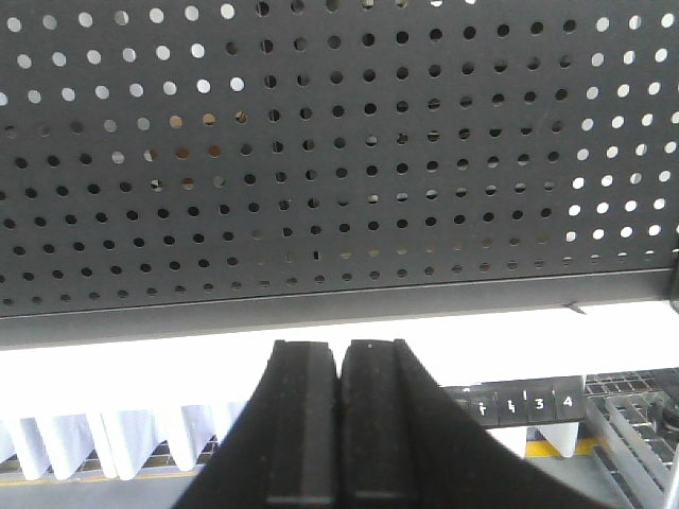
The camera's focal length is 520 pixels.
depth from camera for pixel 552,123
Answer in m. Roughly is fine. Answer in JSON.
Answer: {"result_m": 0.27}
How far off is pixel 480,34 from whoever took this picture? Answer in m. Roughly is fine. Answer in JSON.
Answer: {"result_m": 0.25}
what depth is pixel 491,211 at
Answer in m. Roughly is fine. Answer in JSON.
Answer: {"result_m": 0.29}
